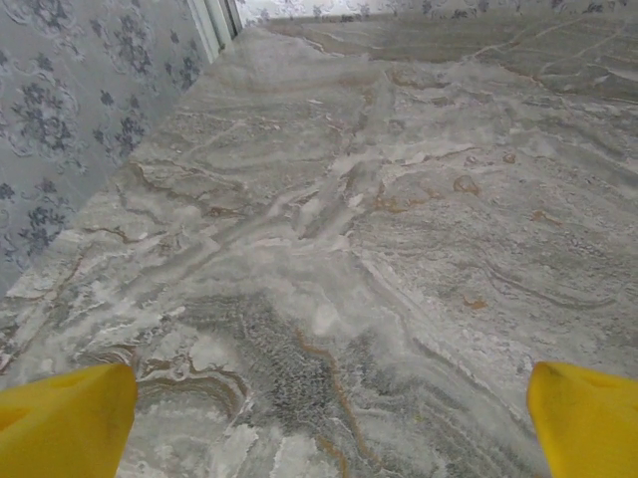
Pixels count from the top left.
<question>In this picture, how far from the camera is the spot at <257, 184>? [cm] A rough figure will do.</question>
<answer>24 cm</answer>
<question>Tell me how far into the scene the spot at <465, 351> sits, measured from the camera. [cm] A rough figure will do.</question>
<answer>16 cm</answer>
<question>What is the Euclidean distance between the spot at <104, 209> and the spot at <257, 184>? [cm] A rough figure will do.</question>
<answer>10 cm</answer>
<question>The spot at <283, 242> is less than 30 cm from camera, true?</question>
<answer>yes</answer>
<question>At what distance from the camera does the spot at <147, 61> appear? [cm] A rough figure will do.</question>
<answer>37 cm</answer>
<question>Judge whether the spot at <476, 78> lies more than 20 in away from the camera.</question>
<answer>no</answer>
